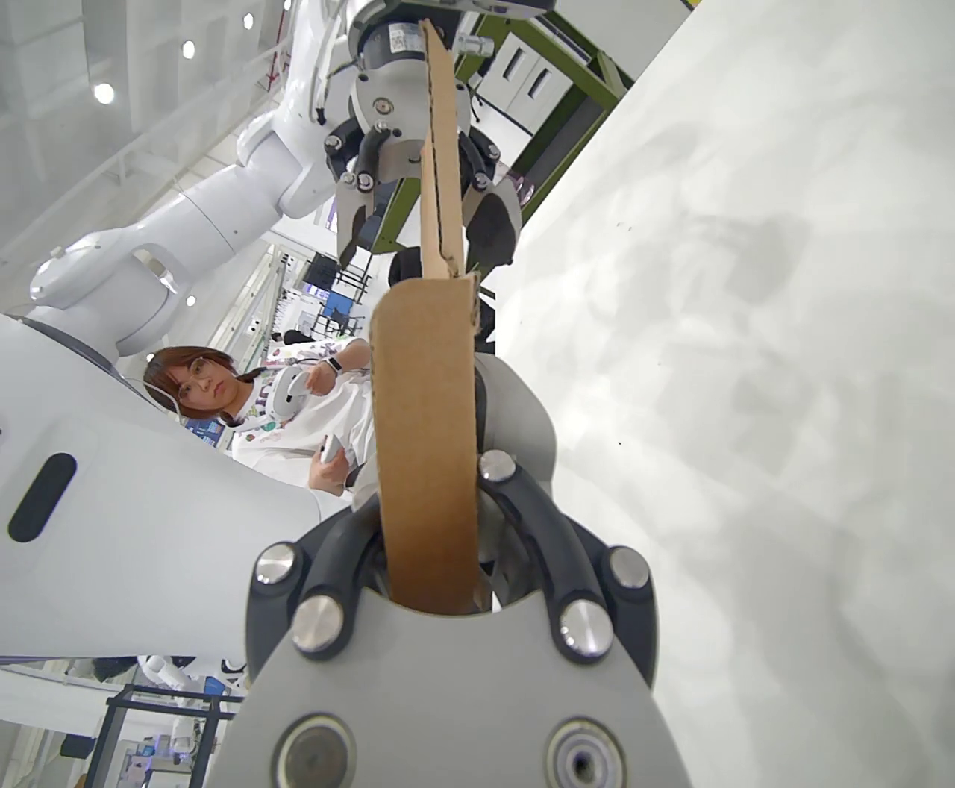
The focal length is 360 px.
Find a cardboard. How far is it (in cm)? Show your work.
Location: (422, 327)
Opposite edges: (371, 318), (472, 317)
Apparent span = √((472 - 371)² + (318 - 317)²) = 101 px
True span ≈ 2.1 cm
Distance from the camera = focal length · true span / apparent span = 360 · 2.1 / 101 = 7.5 cm
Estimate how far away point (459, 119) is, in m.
0.215
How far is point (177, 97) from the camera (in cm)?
410.5
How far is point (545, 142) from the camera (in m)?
0.985
